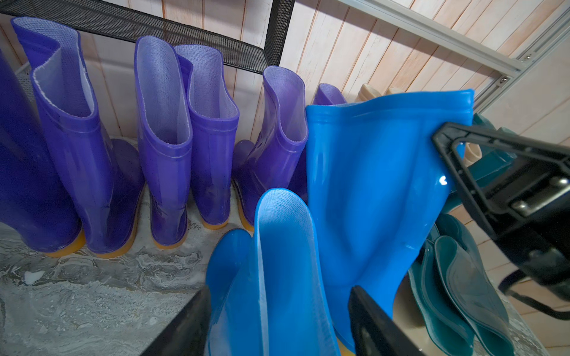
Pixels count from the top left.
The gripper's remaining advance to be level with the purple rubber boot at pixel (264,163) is 19.6cm.
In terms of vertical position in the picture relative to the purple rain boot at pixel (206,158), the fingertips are further down.
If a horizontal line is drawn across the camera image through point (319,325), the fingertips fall above it.
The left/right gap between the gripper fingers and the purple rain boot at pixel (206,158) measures 8.6cm to the left.
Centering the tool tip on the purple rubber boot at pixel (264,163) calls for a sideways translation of 2.2cm to the left.
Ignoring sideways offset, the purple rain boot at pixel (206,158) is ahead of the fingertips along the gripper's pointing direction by 15.8cm.
